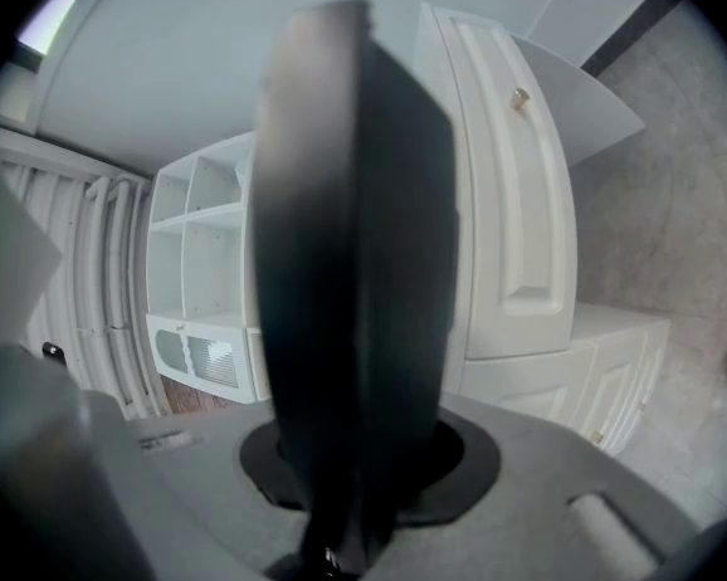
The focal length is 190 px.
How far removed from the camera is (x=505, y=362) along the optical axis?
0.167 metres

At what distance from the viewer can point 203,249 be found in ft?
2.257

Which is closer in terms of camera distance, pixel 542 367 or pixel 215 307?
pixel 542 367

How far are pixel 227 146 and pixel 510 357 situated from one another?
40.30 inches

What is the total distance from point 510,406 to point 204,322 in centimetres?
88.1

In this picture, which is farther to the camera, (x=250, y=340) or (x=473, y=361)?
(x=250, y=340)

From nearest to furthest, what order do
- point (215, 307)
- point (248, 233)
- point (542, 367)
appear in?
point (542, 367)
point (248, 233)
point (215, 307)

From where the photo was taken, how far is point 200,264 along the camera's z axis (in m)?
0.681

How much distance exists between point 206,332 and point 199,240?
39.4 centimetres

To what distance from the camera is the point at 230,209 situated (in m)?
0.556

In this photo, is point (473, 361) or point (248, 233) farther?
point (248, 233)

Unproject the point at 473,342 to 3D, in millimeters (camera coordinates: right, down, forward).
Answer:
(112, 54, 172)

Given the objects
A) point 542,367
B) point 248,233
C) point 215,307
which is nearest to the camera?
point 542,367

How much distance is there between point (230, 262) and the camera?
81.7cm

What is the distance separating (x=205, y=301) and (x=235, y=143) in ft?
2.170

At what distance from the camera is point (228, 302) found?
0.829 metres

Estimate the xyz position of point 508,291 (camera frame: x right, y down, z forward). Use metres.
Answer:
(0.146, 0.001, 0.162)

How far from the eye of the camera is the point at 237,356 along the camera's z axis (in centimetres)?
57.5

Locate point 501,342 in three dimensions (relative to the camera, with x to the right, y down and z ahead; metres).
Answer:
(0.144, 0.055, 0.168)

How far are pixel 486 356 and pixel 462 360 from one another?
0.089 feet

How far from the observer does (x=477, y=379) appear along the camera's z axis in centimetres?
17.2

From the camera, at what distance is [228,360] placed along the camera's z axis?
58.6 centimetres

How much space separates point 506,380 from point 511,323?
0.066m
